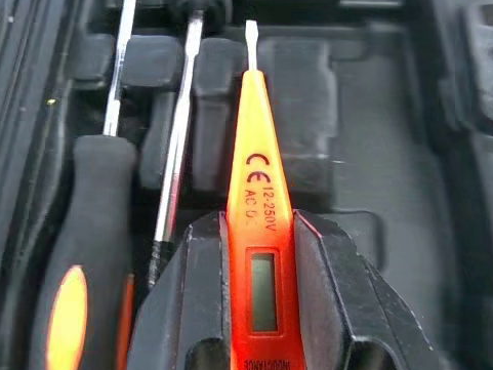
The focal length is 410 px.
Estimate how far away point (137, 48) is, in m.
0.131
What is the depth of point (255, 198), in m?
0.095
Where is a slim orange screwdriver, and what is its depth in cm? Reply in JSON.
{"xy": [258, 214], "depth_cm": 9.4}
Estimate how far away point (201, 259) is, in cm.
7.6
